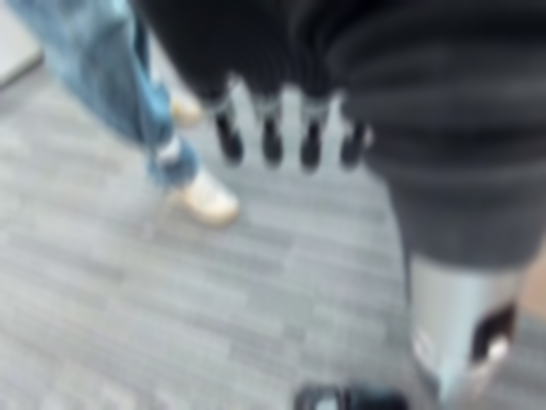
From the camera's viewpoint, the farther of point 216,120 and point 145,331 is point 145,331.
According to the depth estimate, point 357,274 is 54.5 cm from the camera.
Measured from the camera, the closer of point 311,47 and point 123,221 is point 311,47.
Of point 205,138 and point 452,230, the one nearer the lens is point 452,230.
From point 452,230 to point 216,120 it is 11.8 cm.
